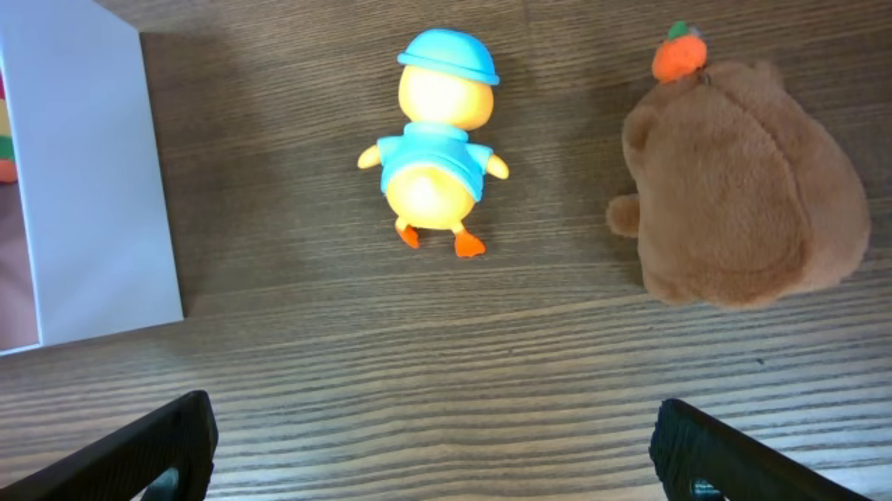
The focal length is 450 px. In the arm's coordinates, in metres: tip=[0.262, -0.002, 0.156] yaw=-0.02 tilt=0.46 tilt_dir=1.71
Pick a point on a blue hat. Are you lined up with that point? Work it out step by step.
Blue hat: pixel (448, 50)
Where the gripper would land: (466, 318)
Offset right in the image ~ -0.009 m
Offset up in the image ~ 0.137 m
Image right, in the arm's axes = (cos(yaw), sin(yaw)) = (cos(-0.02), sin(-0.02)) = (1.000, -0.020)
Image up, in the arm's axes = (-sin(yaw), cos(yaw)) = (0.020, 1.000)
Move = offset right * image right + offset up * image up = -0.009 * (1.000, -0.020) + 0.137 * (0.020, 1.000) = (-0.006, 0.137) m
Target = tip + move = (0.262, -0.002) + (-0.006, 0.137) = (0.256, 0.135) m
Length of the move = sqrt((-0.006)**2 + 0.137**2) = 0.137 m
Lined up (within 0.02 m)? 0.137 >= 0.02, so no
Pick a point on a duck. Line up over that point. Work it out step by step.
Duck: pixel (435, 164)
Where the gripper would land: (466, 318)
Offset right in the image ~ -0.014 m
Offset up in the image ~ 0.080 m
Image right, in the arm's axes = (cos(yaw), sin(yaw)) = (cos(-0.02), sin(-0.02)) = (1.000, -0.020)
Image up, in the arm's axes = (-sin(yaw), cos(yaw)) = (0.020, 1.000)
Move = offset right * image right + offset up * image up = -0.014 * (1.000, -0.020) + 0.080 * (0.020, 1.000) = (-0.012, 0.080) m
Target = tip + move = (0.262, -0.002) + (-0.012, 0.080) = (0.250, 0.078) m
Length of the move = sqrt((-0.012)**2 + 0.080**2) = 0.081 m
Lined up already (within 0.02 m)? 0.081 >= 0.02, so no
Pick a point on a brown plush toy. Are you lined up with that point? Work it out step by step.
Brown plush toy: pixel (744, 216)
Where the gripper would land: (466, 318)
Offset right in the image ~ 0.109 m
Offset up in the image ~ 0.051 m
Image right, in the arm's axes = (cos(yaw), sin(yaw)) = (cos(-0.02), sin(-0.02)) = (1.000, -0.020)
Image up, in the arm's axes = (-sin(yaw), cos(yaw)) = (0.020, 1.000)
Move = offset right * image right + offset up * image up = 0.109 * (1.000, -0.020) + 0.051 * (0.020, 1.000) = (0.110, 0.049) m
Target = tip + move = (0.262, -0.002) + (0.110, 0.049) = (0.372, 0.047) m
Length of the move = sqrt(0.110**2 + 0.049**2) = 0.120 m
Lined up (within 0.02 m)? 0.120 >= 0.02, so no
